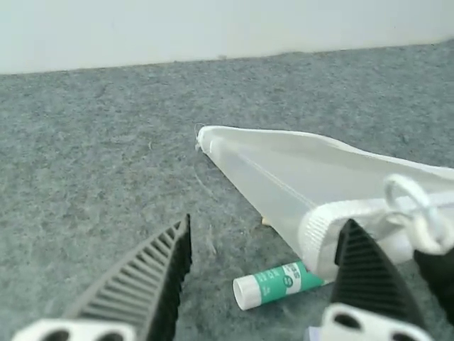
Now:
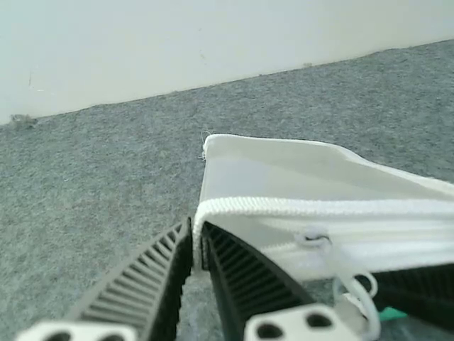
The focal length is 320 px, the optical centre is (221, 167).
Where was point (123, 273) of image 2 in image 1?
on the gripper
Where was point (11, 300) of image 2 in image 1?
out of view
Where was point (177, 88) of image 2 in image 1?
[84, 65]
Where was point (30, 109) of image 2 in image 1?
out of view
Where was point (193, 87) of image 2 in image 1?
[102, 66]
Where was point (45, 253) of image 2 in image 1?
out of view
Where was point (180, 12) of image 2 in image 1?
out of view
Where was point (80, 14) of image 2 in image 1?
out of view
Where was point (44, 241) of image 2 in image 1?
out of view
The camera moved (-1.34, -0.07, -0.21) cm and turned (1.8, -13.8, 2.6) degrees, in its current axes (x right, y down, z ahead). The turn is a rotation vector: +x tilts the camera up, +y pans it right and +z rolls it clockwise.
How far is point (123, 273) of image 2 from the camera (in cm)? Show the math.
Match in image 1: it moves with the camera, so can't triangulate
Estimated depth ≈ 9.4 cm
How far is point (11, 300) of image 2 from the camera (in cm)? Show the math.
Match in image 1: out of view, so can't triangulate
Estimated depth ≈ 22.3 cm
